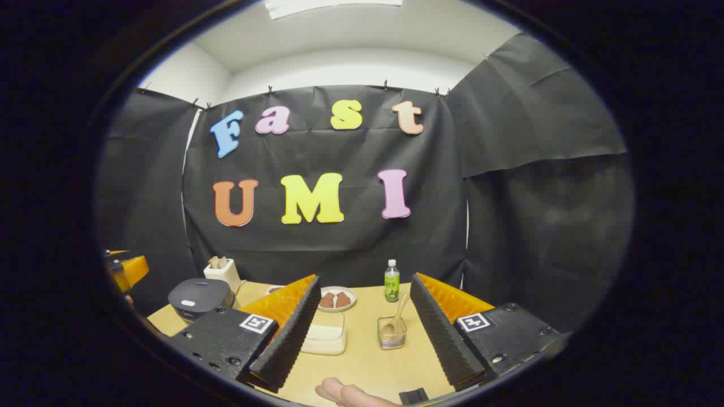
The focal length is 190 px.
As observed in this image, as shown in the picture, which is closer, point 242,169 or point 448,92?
point 242,169

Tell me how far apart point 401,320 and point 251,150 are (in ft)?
3.932

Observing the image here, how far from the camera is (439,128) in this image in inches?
41.82

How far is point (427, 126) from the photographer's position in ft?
3.466

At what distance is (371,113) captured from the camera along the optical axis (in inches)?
41.80

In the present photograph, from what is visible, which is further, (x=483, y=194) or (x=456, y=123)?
(x=456, y=123)

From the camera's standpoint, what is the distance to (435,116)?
105.9cm

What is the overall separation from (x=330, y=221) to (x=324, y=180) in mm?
276

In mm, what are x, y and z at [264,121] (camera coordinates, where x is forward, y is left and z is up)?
(904, 629, 620)

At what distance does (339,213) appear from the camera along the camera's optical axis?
1.029 meters

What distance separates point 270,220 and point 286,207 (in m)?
0.135

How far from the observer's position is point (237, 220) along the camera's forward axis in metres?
0.871

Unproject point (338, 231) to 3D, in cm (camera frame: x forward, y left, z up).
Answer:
(101.1, 13.9, -15.7)

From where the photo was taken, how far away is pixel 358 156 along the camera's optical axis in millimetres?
1048

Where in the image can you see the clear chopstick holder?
[391, 339]

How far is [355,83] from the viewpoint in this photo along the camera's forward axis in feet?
3.604

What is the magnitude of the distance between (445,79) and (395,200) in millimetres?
1473

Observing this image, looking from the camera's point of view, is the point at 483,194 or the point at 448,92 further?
the point at 448,92
